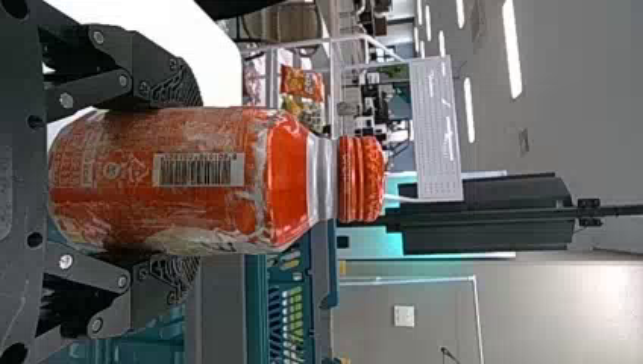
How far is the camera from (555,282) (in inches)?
76.31

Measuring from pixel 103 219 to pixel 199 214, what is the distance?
0.043 m

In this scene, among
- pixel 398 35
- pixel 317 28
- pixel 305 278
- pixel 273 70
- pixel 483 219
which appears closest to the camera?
pixel 305 278

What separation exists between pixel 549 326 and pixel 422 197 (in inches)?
49.90

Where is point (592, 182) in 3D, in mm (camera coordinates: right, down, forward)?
(2170, 17, 2607)

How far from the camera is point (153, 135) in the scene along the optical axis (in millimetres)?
135

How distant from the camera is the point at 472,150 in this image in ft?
18.791

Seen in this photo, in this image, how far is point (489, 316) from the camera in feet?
6.579

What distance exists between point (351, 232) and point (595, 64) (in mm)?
2329

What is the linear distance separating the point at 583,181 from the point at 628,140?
59.7 cm

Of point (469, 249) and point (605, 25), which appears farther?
point (605, 25)

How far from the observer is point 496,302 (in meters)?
2.001

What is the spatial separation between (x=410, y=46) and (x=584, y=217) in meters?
8.730

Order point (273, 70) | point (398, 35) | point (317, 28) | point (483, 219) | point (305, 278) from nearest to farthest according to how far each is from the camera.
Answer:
point (305, 278), point (483, 219), point (273, 70), point (317, 28), point (398, 35)

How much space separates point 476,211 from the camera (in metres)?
1.396

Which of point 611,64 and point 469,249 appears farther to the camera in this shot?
point 611,64

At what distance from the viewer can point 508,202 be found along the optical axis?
4.585 ft

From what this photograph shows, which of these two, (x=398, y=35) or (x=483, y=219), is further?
(x=398, y=35)

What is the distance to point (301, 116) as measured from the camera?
1.590 metres

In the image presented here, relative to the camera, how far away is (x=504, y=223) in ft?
4.601

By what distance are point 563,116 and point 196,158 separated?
3.708 metres

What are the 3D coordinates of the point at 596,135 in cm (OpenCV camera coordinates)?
(215.0, -35.1, 254.0)

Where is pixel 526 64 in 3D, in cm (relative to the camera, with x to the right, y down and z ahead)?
(234.3, -132.7, 371.2)
